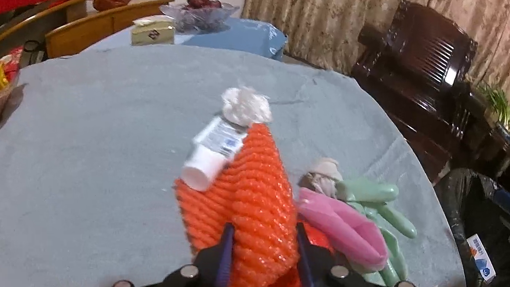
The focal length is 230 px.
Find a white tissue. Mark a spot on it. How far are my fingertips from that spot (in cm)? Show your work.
Where the fingertips would meet: pixel (264, 234), depth ≈ 13.1 cm
White tissue: pixel (245, 107), depth ≈ 25.1 cm
Ahead = object depth − fingertip depth = 25.1 − 13.1 = 12.0 cm
Right of the fingertips ≈ -2.1 cm
Down from the fingertips ≈ -11.3 cm
Straight-line distance = √(ahead² + right² + down²) = √(12.0² + (-2.1)² + (-11.3)²) = 16.6 cm
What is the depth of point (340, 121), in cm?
32.6
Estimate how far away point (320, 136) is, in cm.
29.1
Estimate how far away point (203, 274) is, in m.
0.079
